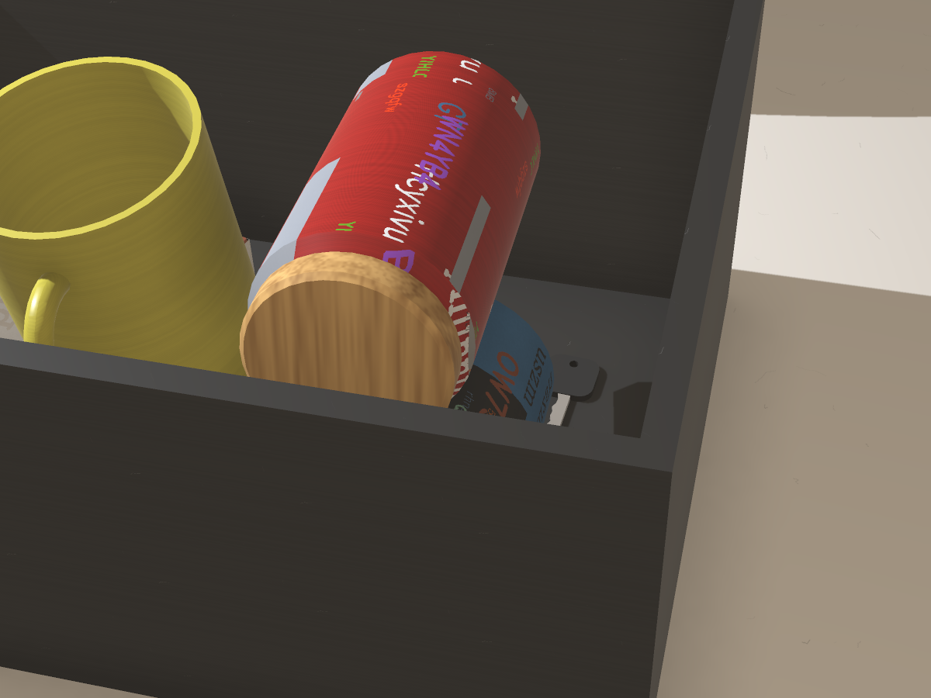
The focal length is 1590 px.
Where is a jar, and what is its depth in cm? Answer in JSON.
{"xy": [398, 236], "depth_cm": 49.7}
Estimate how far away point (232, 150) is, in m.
0.725
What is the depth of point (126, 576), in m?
0.531
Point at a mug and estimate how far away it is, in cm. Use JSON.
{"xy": [138, 257], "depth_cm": 53.6}
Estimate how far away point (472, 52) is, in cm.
65.6
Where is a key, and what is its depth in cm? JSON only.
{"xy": [571, 383], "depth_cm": 68.4}
